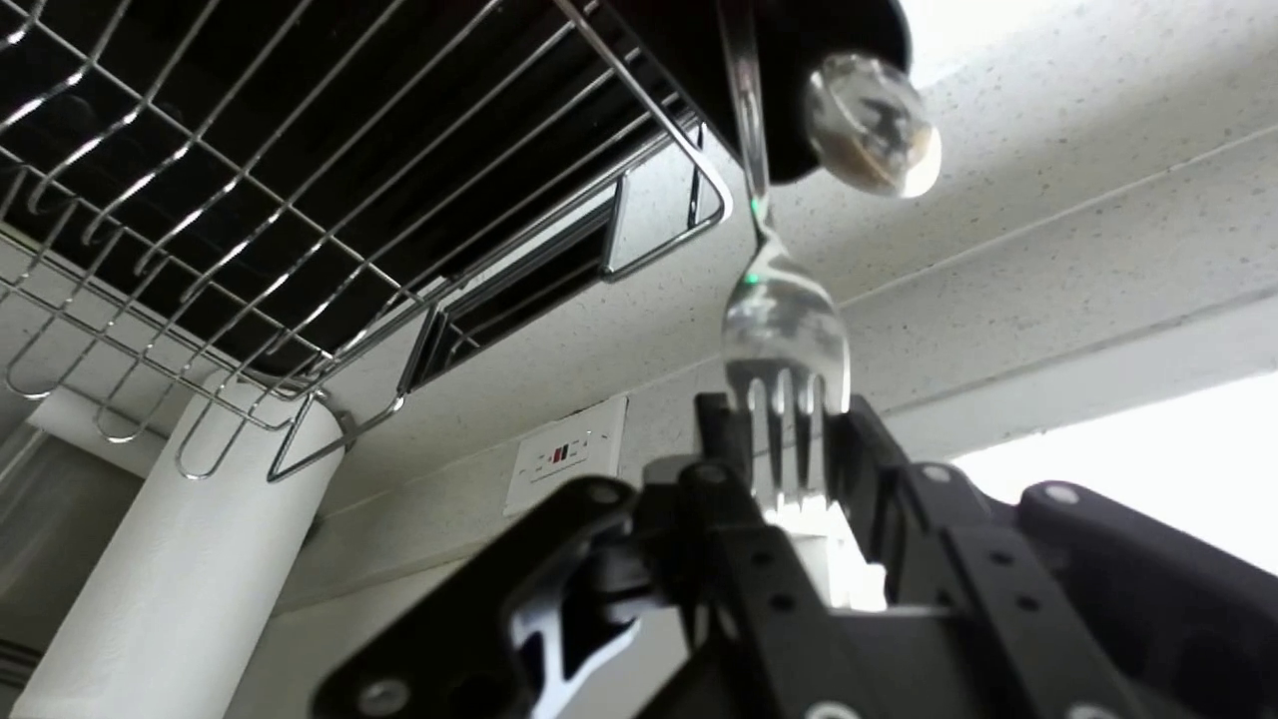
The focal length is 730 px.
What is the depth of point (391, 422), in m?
0.69
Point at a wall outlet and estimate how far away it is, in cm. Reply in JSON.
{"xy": [568, 455], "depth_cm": 61.4}
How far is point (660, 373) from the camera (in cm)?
59.8
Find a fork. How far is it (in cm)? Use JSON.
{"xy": [786, 321], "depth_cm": 16.4}
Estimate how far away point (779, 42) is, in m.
0.20
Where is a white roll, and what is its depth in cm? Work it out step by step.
Pixel: (191, 560)
Opposite edges: (116, 531), (267, 619)
Apparent size = √((267 − 116)² + (619 − 531)²) = 175 px
True size ≈ 13.1 cm
Distance = focal length × true size / apparent size = 730 × 13.1 / 175 = 54.6 cm
